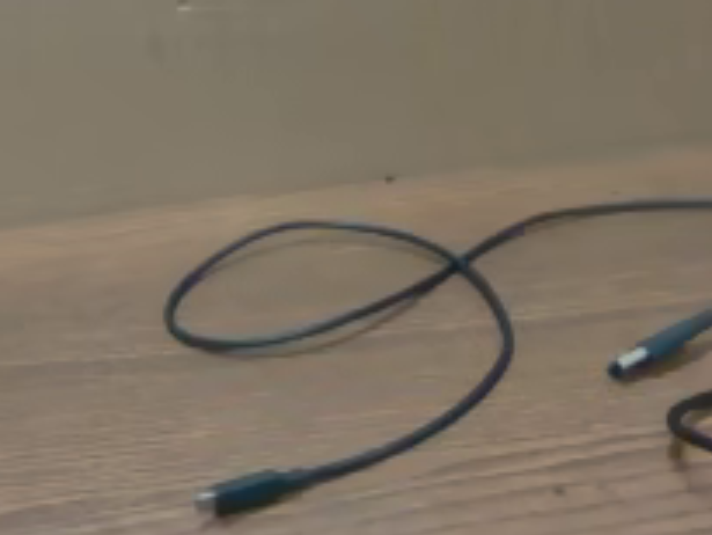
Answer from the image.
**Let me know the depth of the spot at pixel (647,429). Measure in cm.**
That's 43.0 centimeters.

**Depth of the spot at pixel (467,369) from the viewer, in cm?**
Somewhere near 47.0 centimeters.

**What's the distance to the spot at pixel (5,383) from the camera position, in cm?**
About 47.4 centimeters from the camera.

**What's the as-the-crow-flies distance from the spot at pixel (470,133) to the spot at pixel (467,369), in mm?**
Around 209 millimeters.

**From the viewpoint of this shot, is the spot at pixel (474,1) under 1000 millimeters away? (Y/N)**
Y.

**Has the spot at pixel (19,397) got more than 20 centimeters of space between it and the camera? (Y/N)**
Y.

